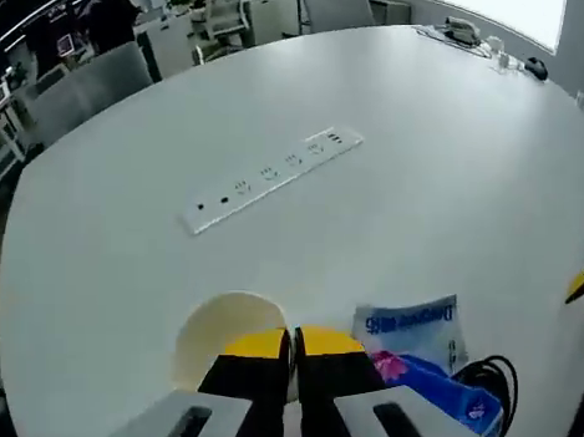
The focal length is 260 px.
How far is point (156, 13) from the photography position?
98.31 inches

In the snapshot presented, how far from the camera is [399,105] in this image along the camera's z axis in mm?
465

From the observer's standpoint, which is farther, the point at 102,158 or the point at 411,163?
the point at 102,158

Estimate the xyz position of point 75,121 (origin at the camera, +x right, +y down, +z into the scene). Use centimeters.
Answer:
(-68.3, -29.9, 57.6)

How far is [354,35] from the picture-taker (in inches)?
32.07

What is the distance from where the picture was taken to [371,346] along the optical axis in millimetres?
208

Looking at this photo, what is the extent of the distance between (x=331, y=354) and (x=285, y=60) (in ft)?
2.406

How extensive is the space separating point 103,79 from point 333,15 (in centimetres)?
110.1

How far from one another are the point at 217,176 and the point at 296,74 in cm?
37.2

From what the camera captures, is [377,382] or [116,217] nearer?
[377,382]

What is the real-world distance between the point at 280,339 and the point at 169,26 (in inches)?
120.44

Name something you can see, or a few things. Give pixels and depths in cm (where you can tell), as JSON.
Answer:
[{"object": "blue tissue pack", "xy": [435, 379], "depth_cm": 15.3}, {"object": "large white oval table", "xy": [410, 163], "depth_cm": 35.9}, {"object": "white power strip", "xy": [273, 177], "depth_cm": 35.4}, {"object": "pale paper cup", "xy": [213, 331]}]

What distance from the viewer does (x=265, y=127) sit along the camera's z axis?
428mm

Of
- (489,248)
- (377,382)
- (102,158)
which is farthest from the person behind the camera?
(102,158)

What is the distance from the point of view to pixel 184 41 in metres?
2.227

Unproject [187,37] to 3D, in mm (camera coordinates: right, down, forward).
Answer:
(-1156, -1972, 2229)

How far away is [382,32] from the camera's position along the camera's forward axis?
86.7 centimetres

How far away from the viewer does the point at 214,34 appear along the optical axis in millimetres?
2279
